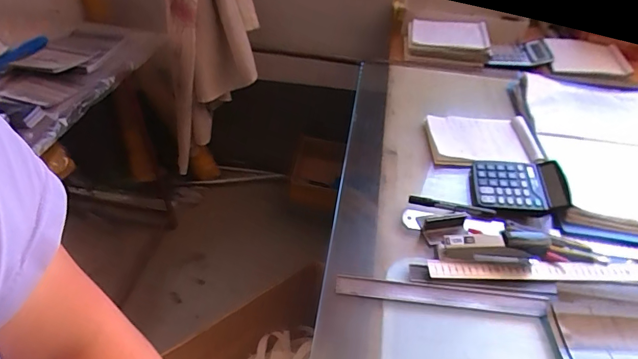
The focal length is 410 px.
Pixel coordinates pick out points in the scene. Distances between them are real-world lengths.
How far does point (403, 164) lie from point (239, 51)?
2.529 ft

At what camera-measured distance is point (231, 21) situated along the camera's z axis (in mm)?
1333

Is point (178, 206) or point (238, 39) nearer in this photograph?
point (238, 39)

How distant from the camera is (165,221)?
5.427ft

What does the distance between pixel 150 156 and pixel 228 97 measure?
0.385 m

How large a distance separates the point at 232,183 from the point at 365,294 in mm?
1354

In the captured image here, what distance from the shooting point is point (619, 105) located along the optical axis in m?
1.061

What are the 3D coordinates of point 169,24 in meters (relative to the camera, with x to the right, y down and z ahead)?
(-0.503, -0.519, 1.364)

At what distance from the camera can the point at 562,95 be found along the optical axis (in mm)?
1070

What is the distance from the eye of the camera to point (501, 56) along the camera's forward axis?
1.305m

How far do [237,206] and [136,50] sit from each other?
0.753m

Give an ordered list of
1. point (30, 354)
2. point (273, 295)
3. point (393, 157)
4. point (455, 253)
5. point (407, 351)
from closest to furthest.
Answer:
point (30, 354), point (407, 351), point (455, 253), point (393, 157), point (273, 295)

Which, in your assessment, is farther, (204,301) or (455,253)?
(204,301)

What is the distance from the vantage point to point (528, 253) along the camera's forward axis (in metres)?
0.605

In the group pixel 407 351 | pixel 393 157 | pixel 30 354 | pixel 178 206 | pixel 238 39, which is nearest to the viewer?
pixel 30 354

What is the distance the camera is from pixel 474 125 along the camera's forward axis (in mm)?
949

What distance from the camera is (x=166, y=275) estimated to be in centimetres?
151.5

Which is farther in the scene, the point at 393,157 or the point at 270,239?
the point at 270,239

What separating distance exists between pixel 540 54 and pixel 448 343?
1119mm

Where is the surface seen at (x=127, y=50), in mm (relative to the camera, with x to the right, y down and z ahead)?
(-559, -375, 1184)

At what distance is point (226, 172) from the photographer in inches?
71.82

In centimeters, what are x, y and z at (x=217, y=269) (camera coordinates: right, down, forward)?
(-38.1, 34.0, 152.3)

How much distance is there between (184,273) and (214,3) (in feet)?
3.163
